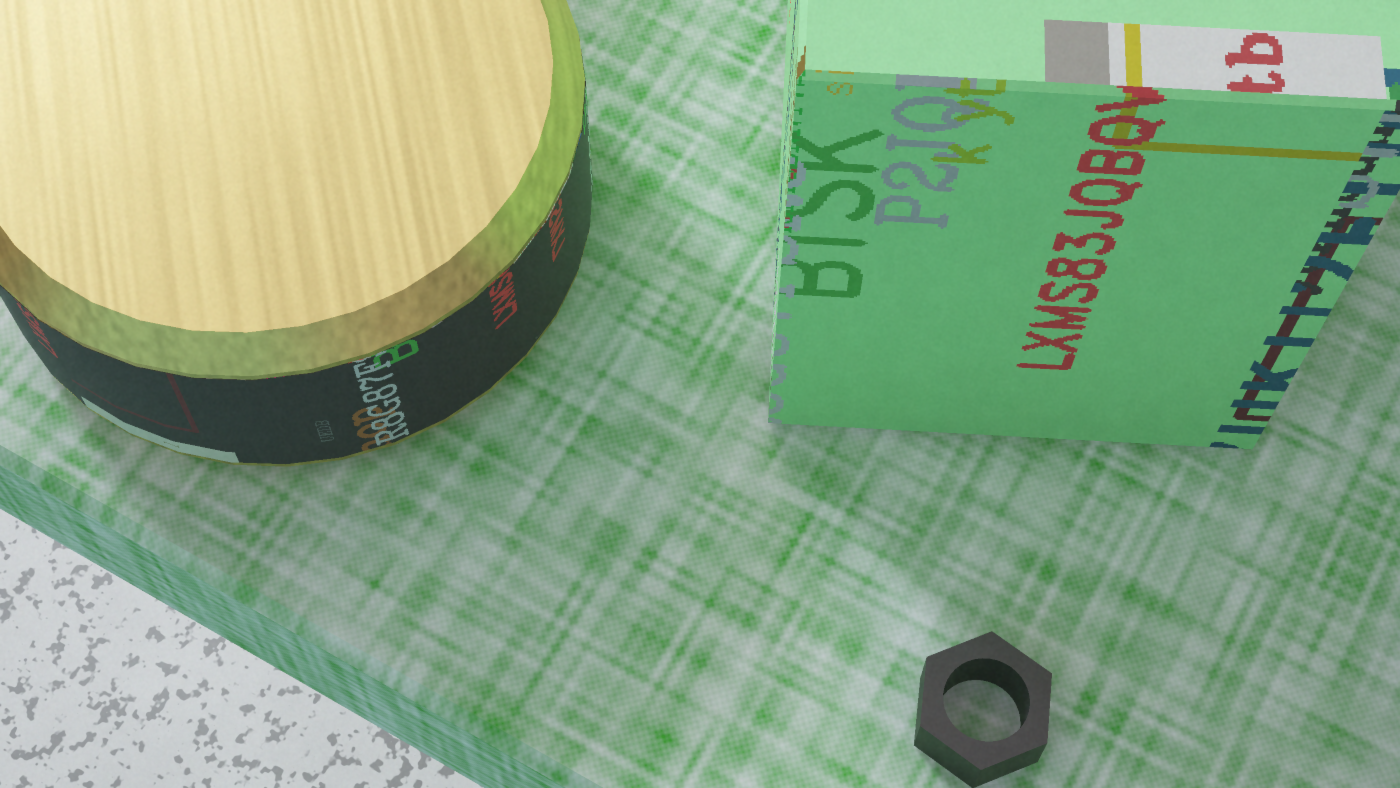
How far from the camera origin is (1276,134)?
0.23 m

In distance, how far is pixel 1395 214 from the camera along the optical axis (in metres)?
0.31

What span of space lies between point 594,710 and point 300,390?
0.184 ft

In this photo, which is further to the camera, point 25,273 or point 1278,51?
point 25,273

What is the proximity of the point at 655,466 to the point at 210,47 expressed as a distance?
0.268 ft

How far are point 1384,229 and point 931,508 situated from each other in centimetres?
8.1

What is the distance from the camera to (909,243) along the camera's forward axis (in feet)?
0.82

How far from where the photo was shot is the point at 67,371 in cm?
28.2

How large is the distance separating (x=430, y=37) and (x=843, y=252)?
2.66 inches

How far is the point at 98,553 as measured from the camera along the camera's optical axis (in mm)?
309

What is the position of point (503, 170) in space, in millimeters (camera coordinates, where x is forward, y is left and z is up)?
(274, 25, 29)

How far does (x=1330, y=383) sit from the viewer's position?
0.985ft

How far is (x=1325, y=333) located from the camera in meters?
0.30

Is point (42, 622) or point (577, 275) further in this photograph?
point (42, 622)

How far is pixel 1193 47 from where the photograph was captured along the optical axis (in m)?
0.22

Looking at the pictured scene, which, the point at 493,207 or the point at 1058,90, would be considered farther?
the point at 493,207

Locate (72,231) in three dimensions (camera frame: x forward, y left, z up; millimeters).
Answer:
(269, 79, 20)
